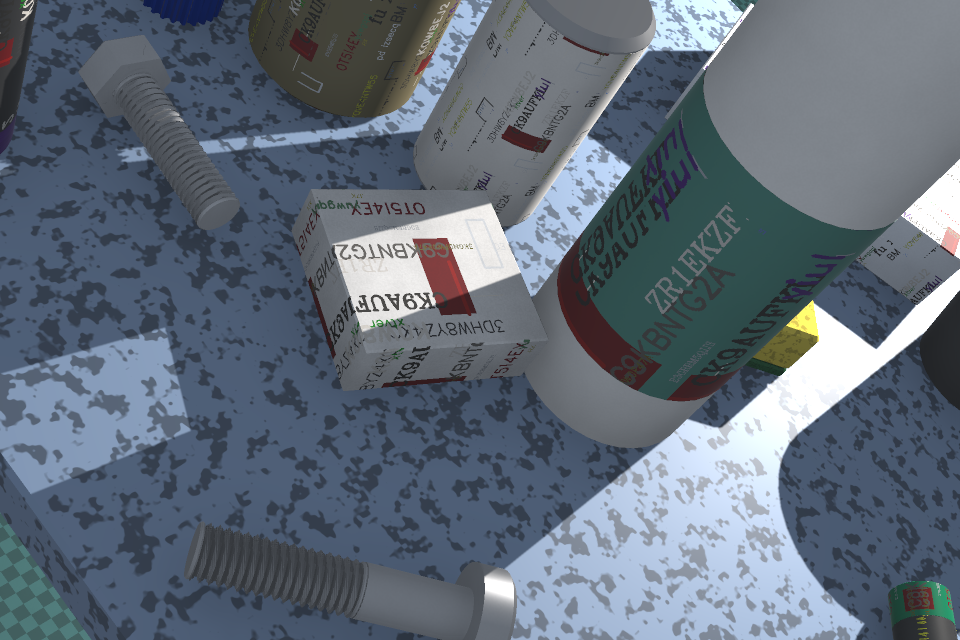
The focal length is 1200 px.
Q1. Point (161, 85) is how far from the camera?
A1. Approximately 20.3 inches.

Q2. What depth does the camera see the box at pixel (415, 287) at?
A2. Roughly 19.2 inches from the viewpoint.

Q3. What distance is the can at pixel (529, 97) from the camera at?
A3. Its depth is about 19.8 inches.

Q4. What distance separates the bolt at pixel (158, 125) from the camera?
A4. Approximately 19.3 inches.

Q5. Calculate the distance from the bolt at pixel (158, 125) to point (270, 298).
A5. Estimated: 3.3 inches.

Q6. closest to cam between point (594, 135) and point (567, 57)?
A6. Looks like point (567, 57).

